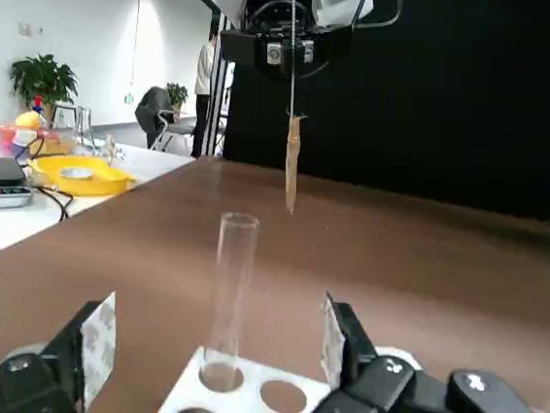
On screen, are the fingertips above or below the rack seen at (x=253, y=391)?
Above.
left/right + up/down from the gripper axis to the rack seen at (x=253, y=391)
14 millimeters right / 52 millimeters down.
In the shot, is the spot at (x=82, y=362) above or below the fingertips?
Below.
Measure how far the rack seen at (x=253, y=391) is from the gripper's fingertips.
57 millimeters.
